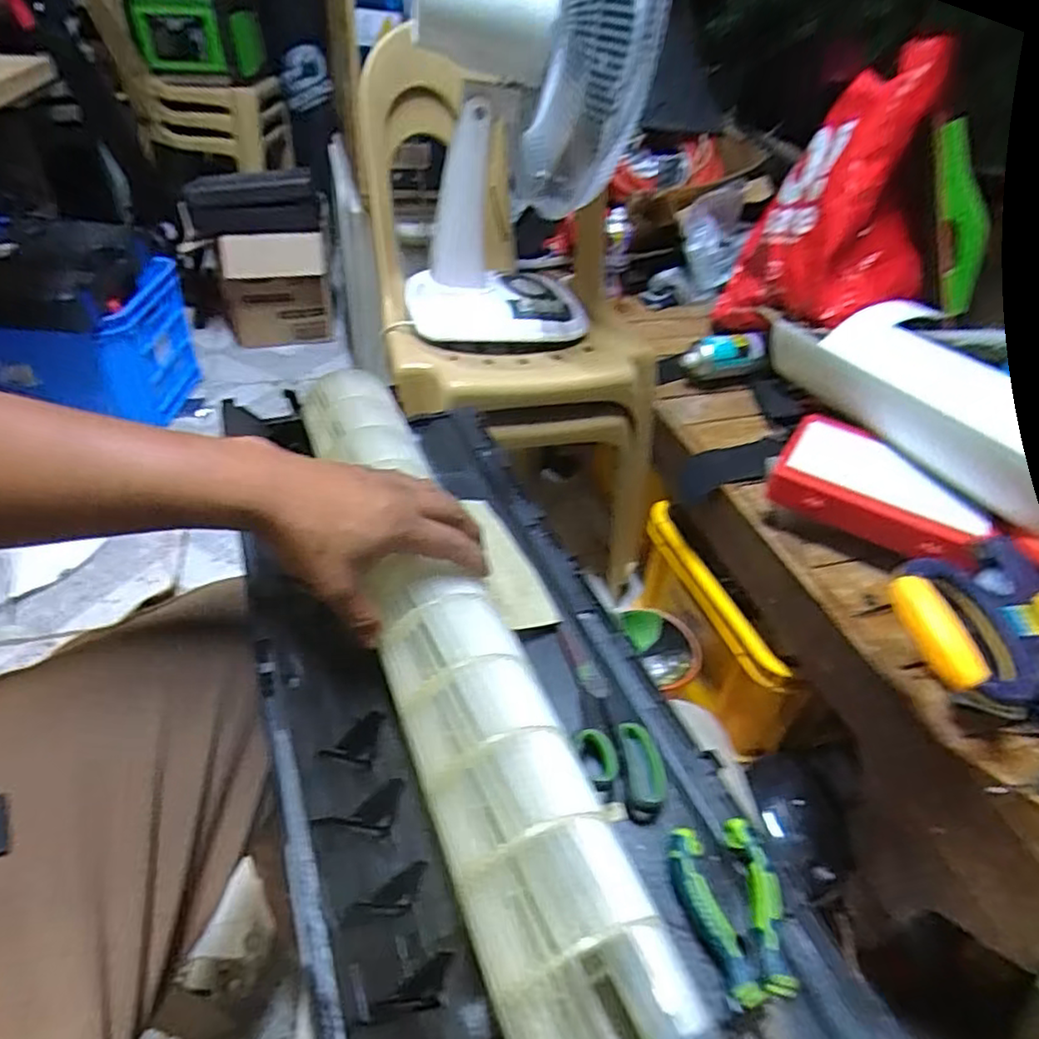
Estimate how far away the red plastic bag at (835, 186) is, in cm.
97.3
